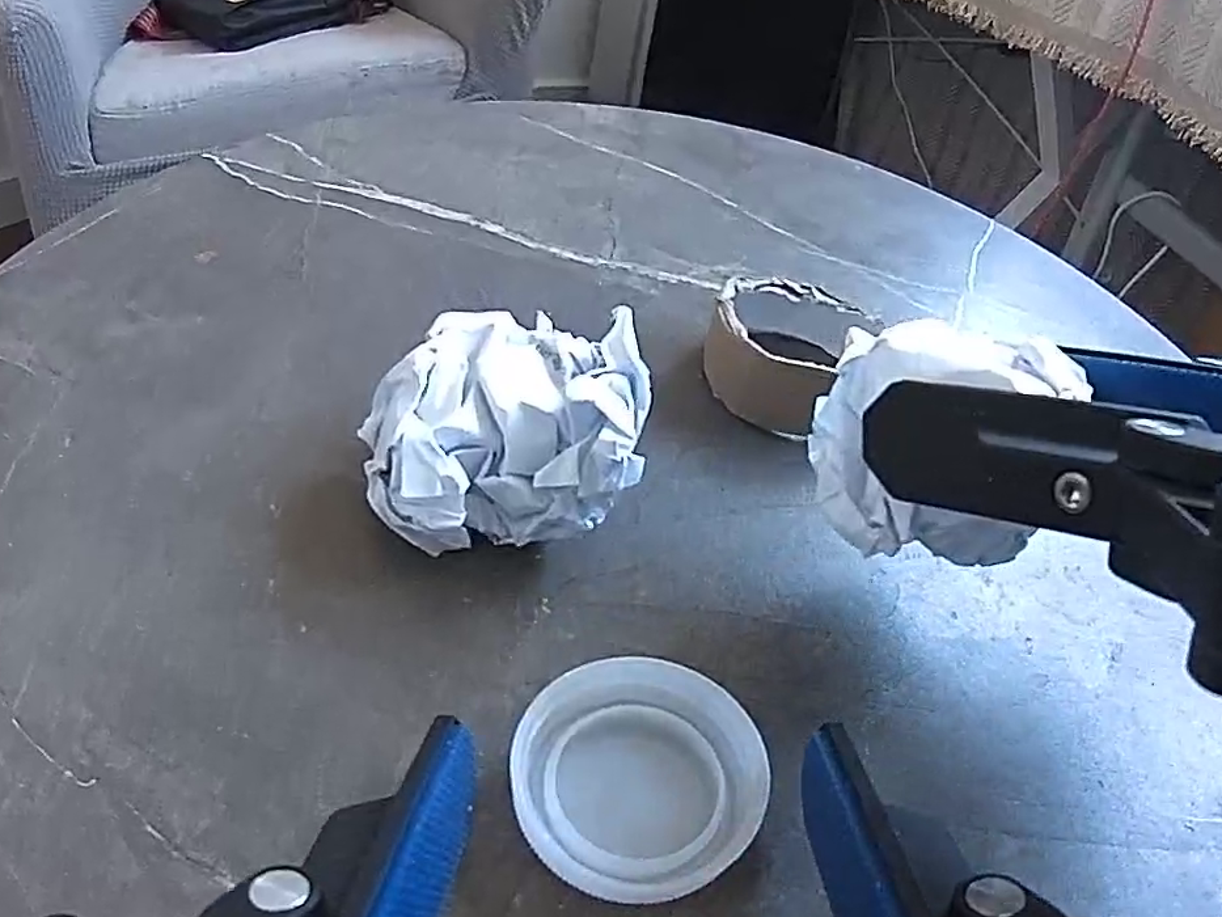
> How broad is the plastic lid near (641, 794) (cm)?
4.2 cm.
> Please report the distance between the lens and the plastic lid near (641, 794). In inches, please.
4.9 in.
